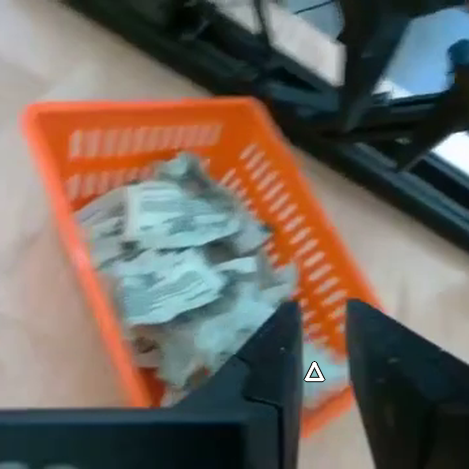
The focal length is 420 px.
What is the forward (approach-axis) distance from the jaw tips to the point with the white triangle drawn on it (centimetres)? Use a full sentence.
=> Ignoring sideways offset, the point with the white triangle drawn on it is ahead of the fingertips along the gripper's axis by 5.3cm.
